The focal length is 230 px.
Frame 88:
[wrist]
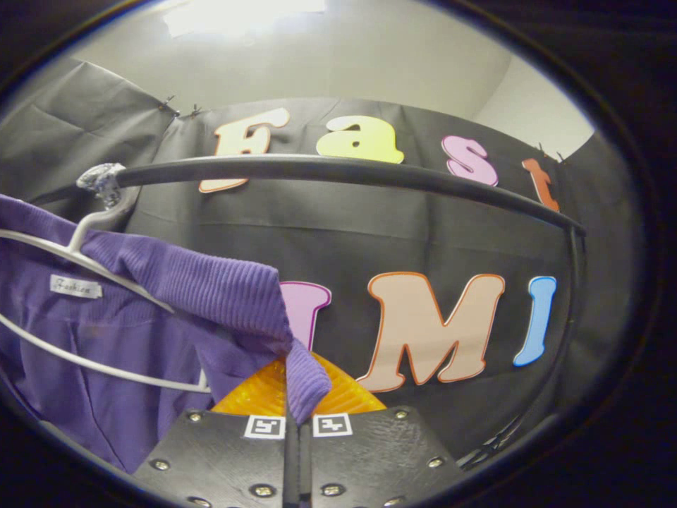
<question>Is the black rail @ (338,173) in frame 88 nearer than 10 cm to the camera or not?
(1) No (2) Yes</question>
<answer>1</answer>
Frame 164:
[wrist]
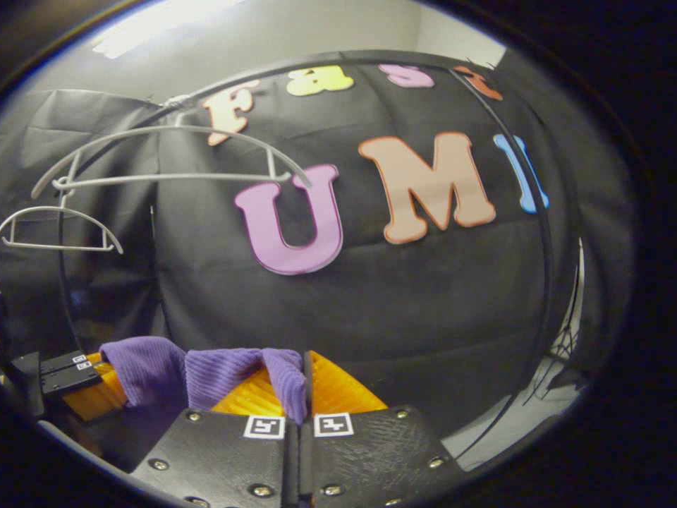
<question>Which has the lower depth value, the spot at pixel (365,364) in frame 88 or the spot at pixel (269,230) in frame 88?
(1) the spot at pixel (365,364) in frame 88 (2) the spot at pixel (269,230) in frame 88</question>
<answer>1</answer>
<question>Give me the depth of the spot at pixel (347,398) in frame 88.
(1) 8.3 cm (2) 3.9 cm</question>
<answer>1</answer>
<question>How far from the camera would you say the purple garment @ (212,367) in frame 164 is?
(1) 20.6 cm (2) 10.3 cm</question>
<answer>2</answer>
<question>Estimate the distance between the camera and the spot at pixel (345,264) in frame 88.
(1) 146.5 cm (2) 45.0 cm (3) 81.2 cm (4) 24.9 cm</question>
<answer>2</answer>
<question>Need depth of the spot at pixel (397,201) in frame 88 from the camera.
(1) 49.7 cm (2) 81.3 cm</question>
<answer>1</answer>
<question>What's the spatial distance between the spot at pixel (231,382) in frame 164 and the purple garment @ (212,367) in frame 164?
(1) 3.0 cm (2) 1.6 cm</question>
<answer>2</answer>
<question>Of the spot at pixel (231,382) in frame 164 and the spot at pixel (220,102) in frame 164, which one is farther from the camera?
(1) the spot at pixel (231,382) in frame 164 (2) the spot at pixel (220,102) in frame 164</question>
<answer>2</answer>
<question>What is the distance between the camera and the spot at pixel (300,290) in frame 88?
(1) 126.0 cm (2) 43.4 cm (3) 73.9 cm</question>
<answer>2</answer>
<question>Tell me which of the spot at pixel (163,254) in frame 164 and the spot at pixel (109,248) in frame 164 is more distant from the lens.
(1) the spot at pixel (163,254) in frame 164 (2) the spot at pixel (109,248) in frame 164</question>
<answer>1</answer>
